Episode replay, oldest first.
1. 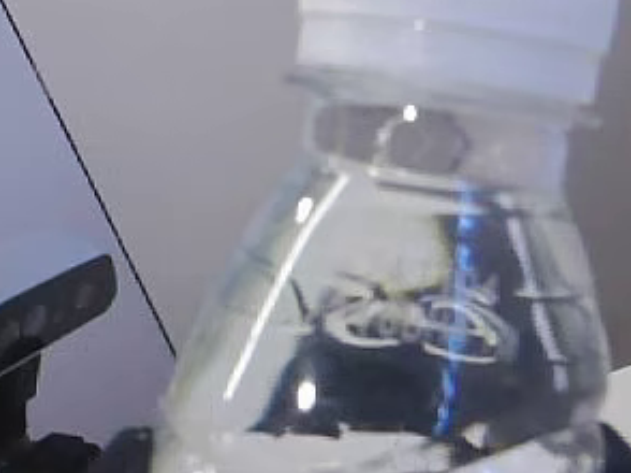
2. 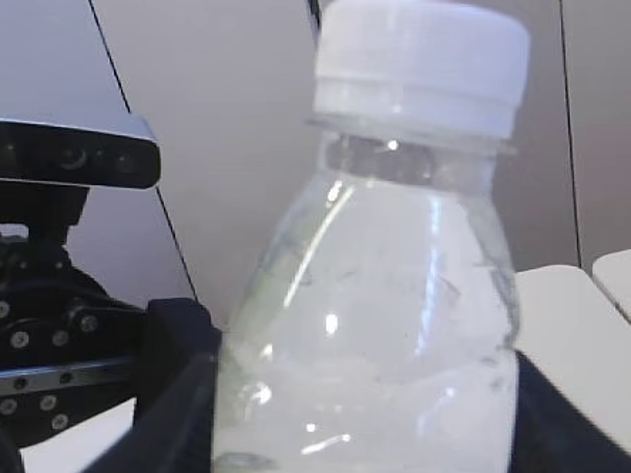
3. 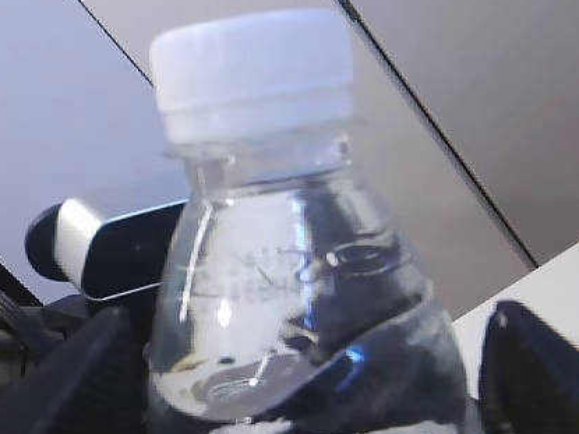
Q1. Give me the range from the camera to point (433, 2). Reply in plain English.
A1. It's roughly 1.14 m from the lens.

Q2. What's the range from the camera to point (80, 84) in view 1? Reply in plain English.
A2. It's roughly 1.32 m from the lens.

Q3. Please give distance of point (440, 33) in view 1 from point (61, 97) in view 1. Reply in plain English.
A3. roughly 1.28 m

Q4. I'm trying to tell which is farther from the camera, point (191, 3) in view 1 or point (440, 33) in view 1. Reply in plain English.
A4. Point (191, 3) in view 1 sits farther back.

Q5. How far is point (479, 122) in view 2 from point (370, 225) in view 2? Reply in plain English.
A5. About 0.02 m apart.

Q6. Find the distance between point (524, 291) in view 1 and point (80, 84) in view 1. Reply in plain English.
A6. Close to 1.27 m.

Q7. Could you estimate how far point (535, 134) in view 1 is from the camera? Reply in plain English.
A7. Roughly 0.10 m from the viewpoint.

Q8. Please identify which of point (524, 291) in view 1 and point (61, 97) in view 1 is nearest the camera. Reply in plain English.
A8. Looks like point (524, 291) in view 1.

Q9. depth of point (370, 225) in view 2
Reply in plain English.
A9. 0.10 m.

